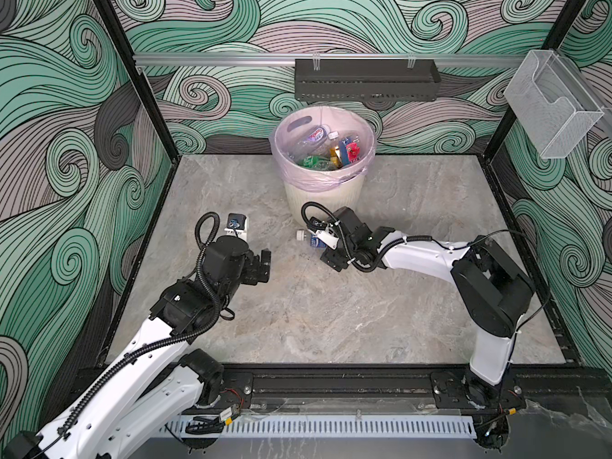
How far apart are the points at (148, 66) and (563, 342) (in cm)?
137.9
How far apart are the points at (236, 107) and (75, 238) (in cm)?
59.3
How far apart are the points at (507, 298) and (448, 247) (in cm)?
10.8
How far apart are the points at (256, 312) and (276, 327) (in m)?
0.068
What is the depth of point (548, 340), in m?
0.827
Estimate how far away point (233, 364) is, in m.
0.798
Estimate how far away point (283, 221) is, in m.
1.053
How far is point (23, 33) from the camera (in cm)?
63.8
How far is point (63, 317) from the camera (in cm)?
73.6
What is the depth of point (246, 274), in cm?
67.7
